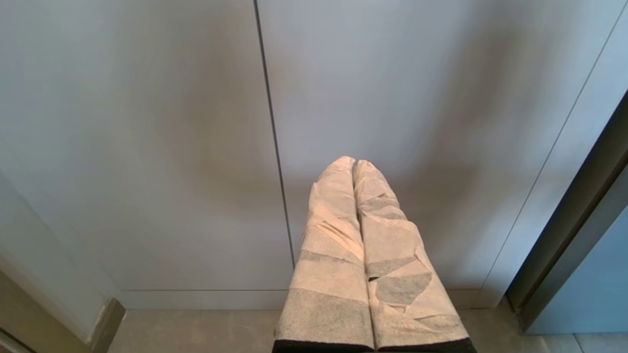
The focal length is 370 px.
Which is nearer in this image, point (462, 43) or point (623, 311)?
point (462, 43)

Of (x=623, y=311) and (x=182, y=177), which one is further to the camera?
(x=623, y=311)

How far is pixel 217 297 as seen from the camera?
3.067 ft

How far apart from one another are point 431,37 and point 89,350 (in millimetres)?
940

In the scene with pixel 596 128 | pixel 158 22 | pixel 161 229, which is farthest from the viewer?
pixel 161 229

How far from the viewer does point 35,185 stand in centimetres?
65.4

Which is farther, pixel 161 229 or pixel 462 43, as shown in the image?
pixel 161 229

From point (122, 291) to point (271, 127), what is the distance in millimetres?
624

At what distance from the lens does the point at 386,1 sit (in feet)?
1.512

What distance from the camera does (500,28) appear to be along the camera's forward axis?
1.585 feet

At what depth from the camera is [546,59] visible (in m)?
0.511

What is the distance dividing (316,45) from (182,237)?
48.4cm

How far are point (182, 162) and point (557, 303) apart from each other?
2.722 feet

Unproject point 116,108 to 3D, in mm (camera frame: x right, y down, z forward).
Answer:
(-290, -99, 557)

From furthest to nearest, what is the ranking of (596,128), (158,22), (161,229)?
(161,229) > (596,128) > (158,22)

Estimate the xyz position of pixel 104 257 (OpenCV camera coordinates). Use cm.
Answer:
(-45.1, 17.5, 80.4)

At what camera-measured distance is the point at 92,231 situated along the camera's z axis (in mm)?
745

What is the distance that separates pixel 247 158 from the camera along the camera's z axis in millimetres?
626

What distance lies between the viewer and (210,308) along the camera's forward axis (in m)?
0.970

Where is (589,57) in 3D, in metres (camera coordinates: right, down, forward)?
(0.375, -0.162, 0.510)

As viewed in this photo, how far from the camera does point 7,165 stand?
0.618 meters

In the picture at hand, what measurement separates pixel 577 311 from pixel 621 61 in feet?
1.930

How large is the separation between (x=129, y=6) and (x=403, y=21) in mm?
335
